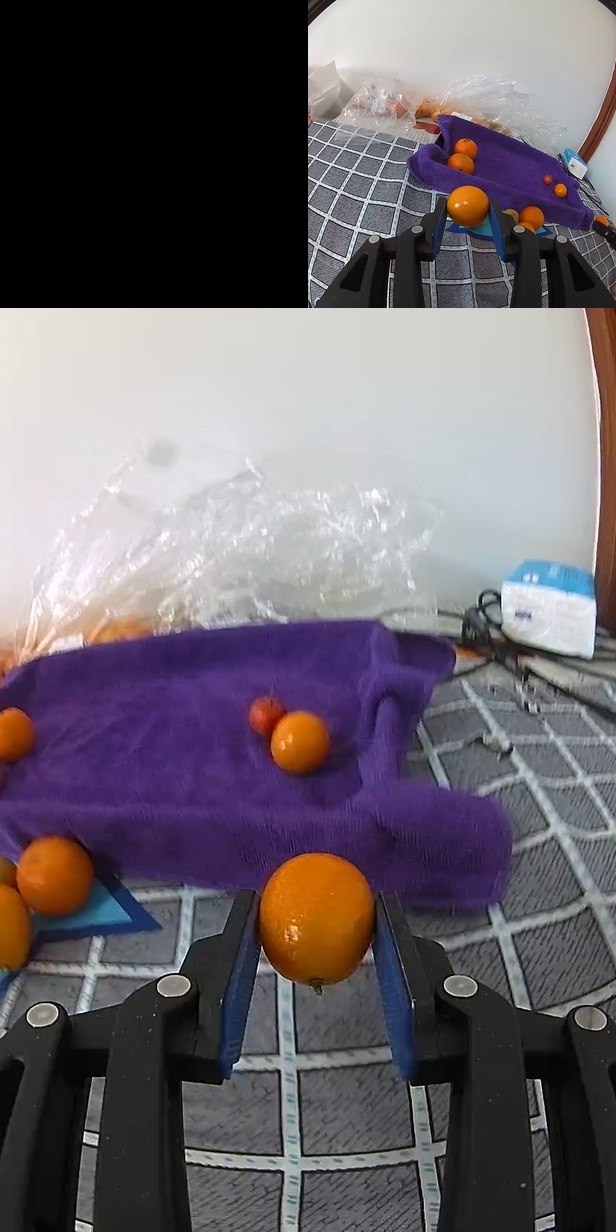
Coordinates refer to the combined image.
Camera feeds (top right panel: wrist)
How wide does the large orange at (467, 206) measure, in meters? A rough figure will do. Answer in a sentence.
The large orange at (467, 206) measures 0.03 m across.
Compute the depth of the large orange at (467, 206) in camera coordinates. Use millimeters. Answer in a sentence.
The z-distance from the camera to the large orange at (467, 206) is 99 mm.
